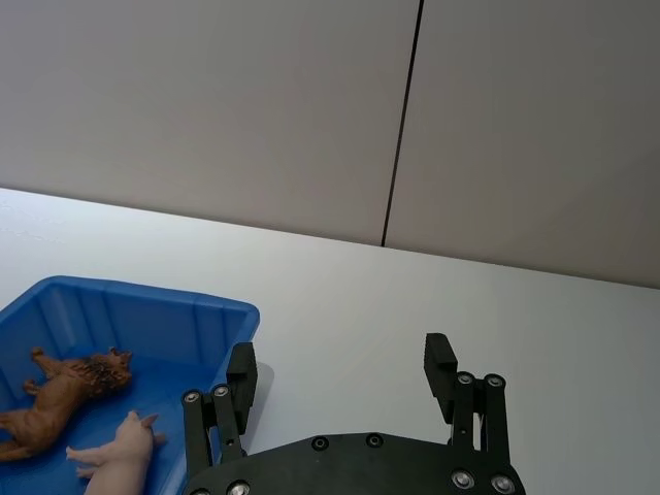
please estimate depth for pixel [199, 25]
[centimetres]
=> It's about 44.7cm away.
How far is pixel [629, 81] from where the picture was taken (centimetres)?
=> Maybe 39.5cm.
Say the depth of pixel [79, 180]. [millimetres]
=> I'd say 578mm.
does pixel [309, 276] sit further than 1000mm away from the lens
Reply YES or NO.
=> NO
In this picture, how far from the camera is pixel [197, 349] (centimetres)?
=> Estimated at 32.9cm.
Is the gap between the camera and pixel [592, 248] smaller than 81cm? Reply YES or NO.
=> YES
